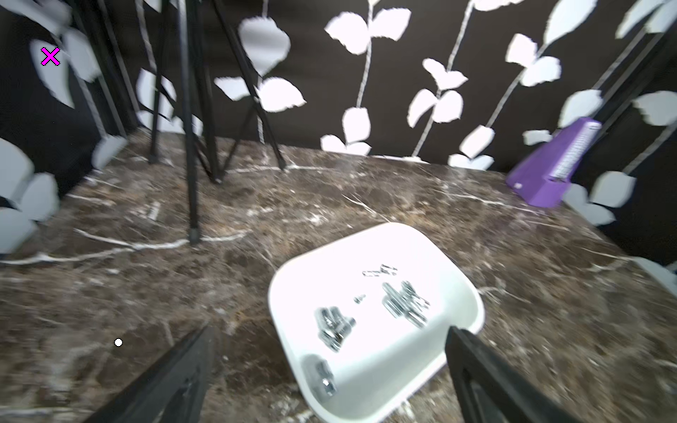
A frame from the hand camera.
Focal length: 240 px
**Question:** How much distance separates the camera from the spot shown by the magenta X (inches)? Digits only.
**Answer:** 14.9

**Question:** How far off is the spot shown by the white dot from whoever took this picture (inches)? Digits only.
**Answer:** 10.0

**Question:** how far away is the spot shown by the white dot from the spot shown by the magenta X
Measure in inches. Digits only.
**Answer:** 17.4

